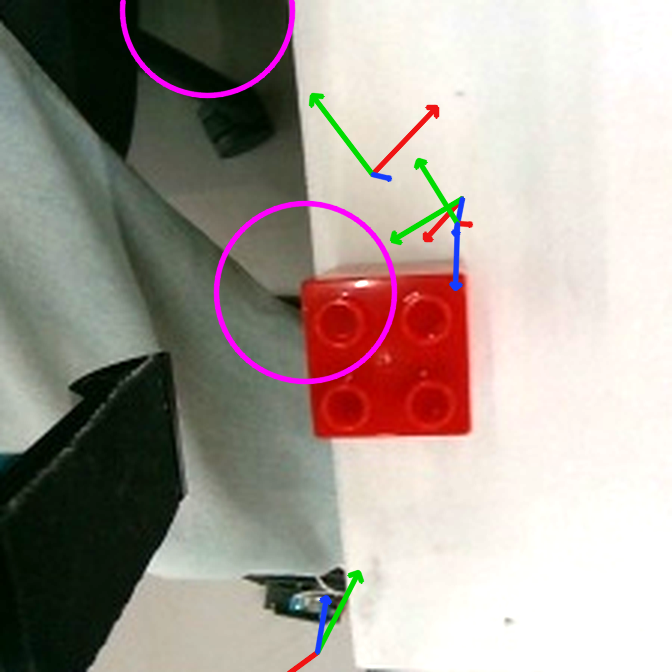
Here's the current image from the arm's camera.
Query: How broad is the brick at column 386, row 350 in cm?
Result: 3 cm
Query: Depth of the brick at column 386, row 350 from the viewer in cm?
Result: 13 cm
